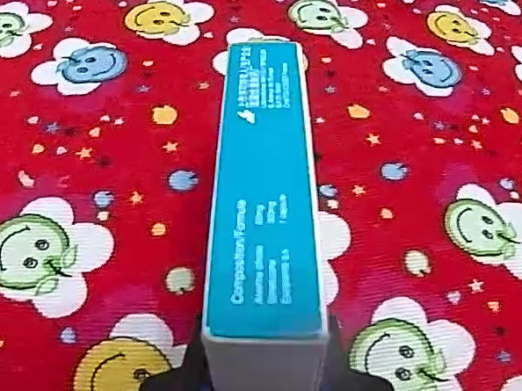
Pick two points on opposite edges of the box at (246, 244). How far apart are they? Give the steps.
Actual span: about 1.8 cm
Opposite edges: (208, 244), (317, 244)
Span in pixels = 317 - 208 = 109 px
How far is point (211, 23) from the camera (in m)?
0.227
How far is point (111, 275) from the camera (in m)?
0.148
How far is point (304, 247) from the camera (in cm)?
8.8
